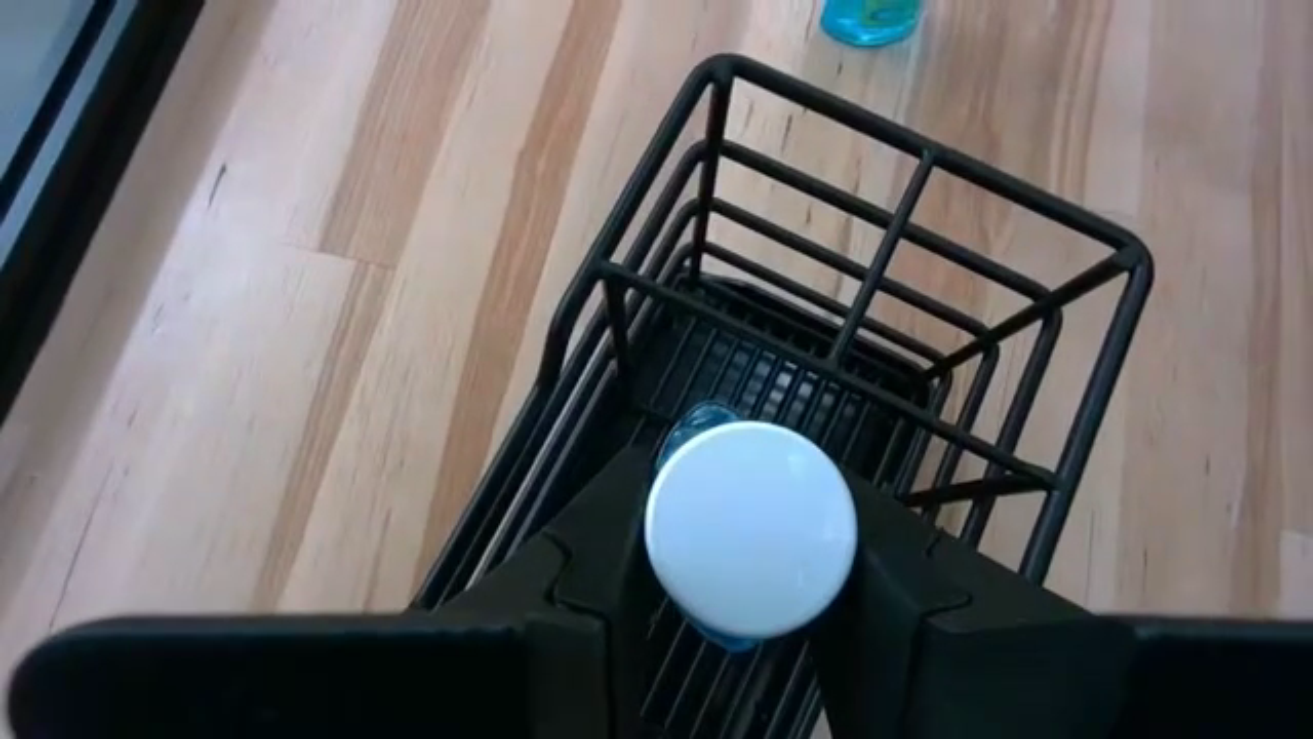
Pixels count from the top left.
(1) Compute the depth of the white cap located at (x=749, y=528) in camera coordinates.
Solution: 3 inches
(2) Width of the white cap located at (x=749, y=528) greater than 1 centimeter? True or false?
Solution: True
